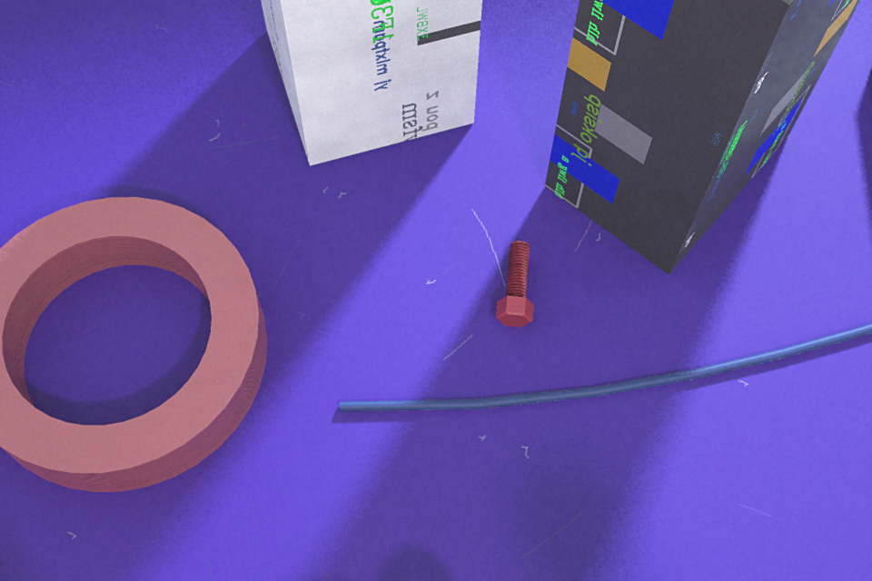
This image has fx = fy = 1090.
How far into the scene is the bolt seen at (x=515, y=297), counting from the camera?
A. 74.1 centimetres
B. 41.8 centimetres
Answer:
B.
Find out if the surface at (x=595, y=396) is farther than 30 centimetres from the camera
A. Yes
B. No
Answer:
A.
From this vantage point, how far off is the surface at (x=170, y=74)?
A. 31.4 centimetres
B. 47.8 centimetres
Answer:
B.
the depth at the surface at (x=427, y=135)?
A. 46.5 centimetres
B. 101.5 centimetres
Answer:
A.
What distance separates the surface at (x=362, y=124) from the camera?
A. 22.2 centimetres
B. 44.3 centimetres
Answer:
B.
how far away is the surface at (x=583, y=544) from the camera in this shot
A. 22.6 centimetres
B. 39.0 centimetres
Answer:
B.
